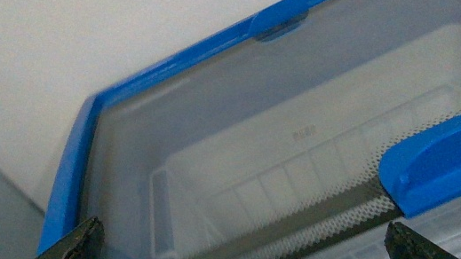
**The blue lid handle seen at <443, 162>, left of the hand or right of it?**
Right

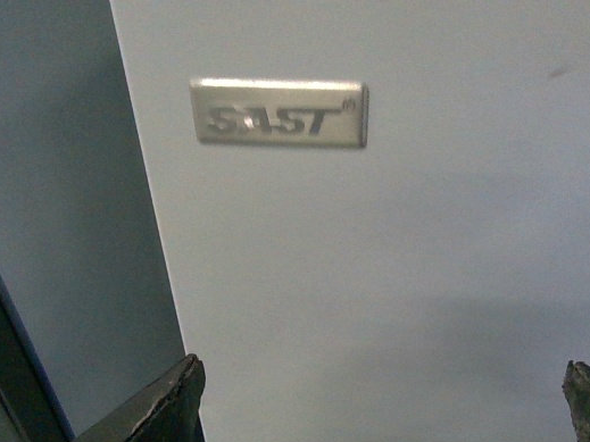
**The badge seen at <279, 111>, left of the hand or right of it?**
Left

